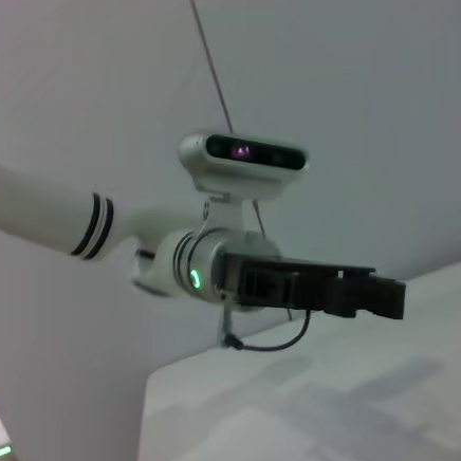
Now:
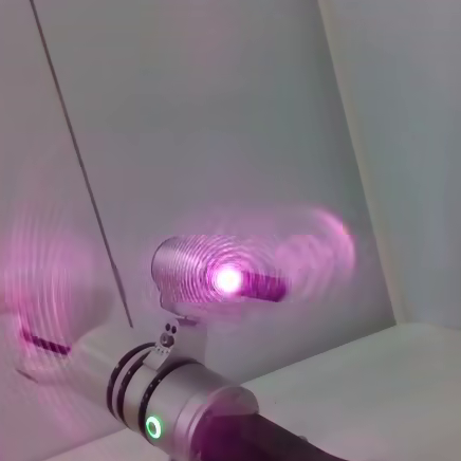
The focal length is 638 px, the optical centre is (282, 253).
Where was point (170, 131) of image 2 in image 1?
[302, 35]
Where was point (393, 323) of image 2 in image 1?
out of view
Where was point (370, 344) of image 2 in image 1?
out of view
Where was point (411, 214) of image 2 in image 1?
out of view
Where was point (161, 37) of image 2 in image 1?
out of view
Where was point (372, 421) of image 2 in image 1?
out of view
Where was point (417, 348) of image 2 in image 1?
out of view
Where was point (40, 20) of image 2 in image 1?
out of view
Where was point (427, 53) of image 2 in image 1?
out of view
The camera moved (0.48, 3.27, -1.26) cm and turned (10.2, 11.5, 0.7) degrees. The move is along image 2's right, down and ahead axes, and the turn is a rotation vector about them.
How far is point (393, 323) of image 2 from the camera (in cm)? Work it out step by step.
Same point in image 1: out of view, so can't triangulate
Depth ≈ 96.2 cm
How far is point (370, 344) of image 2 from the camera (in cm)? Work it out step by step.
Same point in image 1: out of view, so can't triangulate
Depth ≈ 89.3 cm
